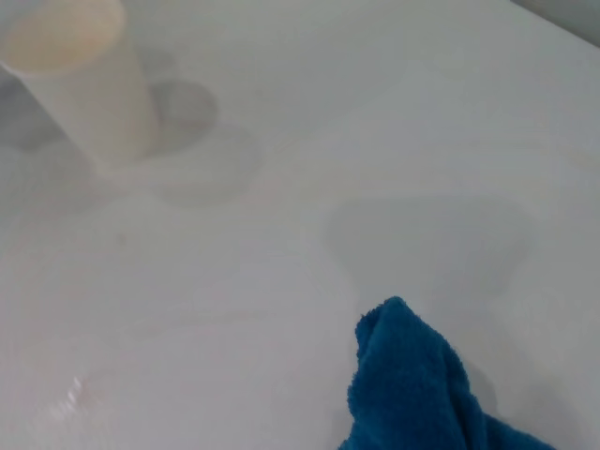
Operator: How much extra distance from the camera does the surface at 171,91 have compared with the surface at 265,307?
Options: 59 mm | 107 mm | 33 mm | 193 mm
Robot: 107 mm
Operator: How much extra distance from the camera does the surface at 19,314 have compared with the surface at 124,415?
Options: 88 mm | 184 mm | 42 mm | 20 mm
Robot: 42 mm
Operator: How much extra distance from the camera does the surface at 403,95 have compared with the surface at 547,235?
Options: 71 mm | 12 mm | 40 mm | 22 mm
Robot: 71 mm
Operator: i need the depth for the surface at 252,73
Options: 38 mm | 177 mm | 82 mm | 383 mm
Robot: 383 mm
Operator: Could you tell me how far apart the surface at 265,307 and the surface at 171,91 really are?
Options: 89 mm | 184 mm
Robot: 184 mm
